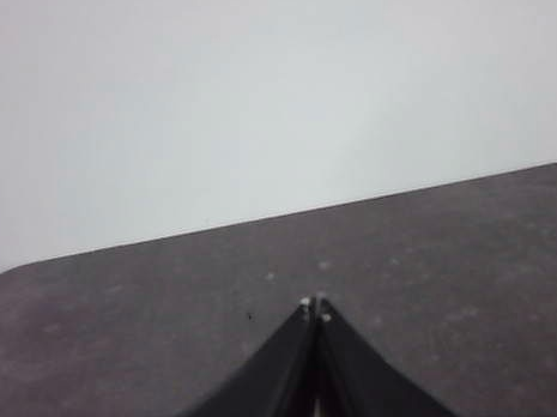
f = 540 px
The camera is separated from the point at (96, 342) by 55.6 centimetres.
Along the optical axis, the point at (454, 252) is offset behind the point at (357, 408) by 53.2 centimetres.
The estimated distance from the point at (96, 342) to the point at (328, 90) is 43.9 centimetres.
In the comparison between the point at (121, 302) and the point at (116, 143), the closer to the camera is the point at (121, 302).
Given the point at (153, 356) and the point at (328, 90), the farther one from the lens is the point at (328, 90).
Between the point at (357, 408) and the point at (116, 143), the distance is 71.7 centimetres.
